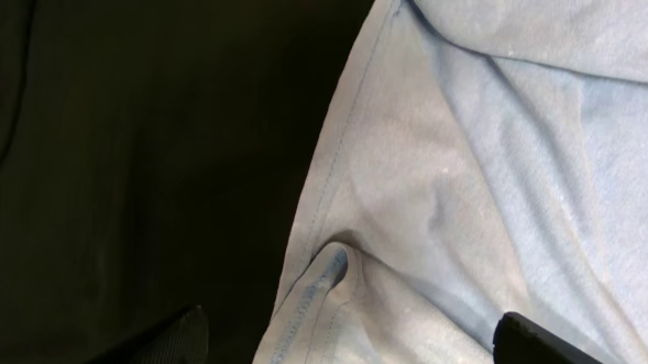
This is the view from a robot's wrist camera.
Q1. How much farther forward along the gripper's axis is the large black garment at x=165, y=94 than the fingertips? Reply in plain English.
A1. Measured along the approach axis, the fingertips are short of the large black garment by 10.4 centimetres.

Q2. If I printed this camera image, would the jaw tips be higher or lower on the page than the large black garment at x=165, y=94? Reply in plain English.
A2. The jaw tips are lower in the camera image.

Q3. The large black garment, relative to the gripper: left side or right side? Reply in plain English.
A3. The large black garment is positioned to the gripper's left.

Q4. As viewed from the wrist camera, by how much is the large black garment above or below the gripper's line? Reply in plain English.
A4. From the hand camera's perspective, the large black garment is offset from the gripper centerline by 4.2 centimetres up.

